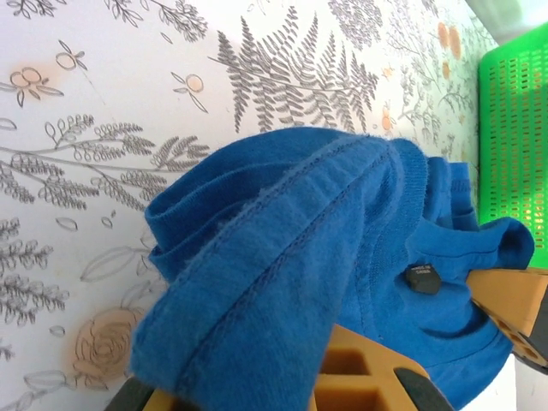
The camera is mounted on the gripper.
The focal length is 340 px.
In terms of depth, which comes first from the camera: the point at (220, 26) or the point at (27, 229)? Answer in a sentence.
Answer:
Looking at the point at (220, 26) and the point at (27, 229), the camera sits closer to the point at (27, 229).
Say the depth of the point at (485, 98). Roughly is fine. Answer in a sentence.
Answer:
By my estimate, the point at (485, 98) is 0.45 metres from the camera.
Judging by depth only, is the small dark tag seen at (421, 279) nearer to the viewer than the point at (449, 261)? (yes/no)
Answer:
yes
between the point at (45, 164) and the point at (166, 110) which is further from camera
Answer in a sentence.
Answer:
Between the point at (45, 164) and the point at (166, 110), the object deeper in the scene is the point at (166, 110).
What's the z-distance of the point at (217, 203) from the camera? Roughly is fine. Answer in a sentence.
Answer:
Relative to the camera, the point at (217, 203) sits at a depth of 0.09 metres.
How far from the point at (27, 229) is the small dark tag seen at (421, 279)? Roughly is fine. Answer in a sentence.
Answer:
The estimated distance from the point at (27, 229) to the small dark tag seen at (421, 279) is 0.16 metres.
